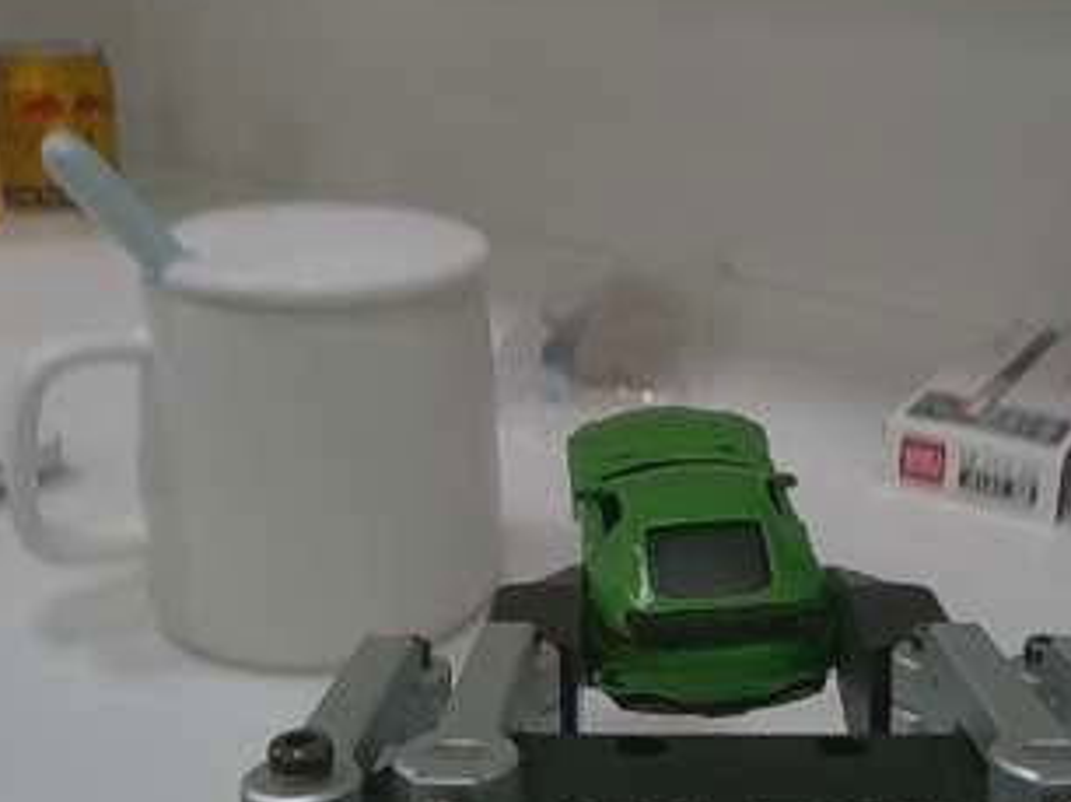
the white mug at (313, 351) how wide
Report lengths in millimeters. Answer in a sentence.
Width-wise, the white mug at (313, 351) comes in at 111 millimeters.
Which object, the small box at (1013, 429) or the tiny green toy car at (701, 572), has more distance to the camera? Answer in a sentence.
Between the small box at (1013, 429) and the tiny green toy car at (701, 572), the more distant from the lens is the small box.
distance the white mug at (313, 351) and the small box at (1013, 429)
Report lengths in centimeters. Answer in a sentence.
Taking depth into account, the white mug at (313, 351) and the small box at (1013, 429) are 22.7 centimeters apart.
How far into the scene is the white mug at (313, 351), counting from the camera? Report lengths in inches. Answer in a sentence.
The white mug at (313, 351) sits 11.9 inches from the camera.
